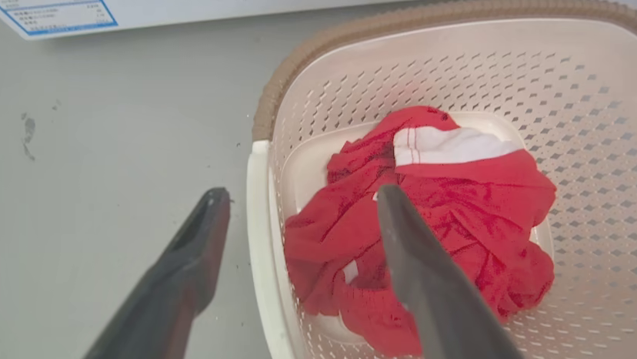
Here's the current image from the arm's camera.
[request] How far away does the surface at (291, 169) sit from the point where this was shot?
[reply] Roughly 356 millimeters from the viewpoint.
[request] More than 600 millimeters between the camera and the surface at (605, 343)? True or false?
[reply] false
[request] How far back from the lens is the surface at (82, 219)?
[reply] About 339 millimeters.
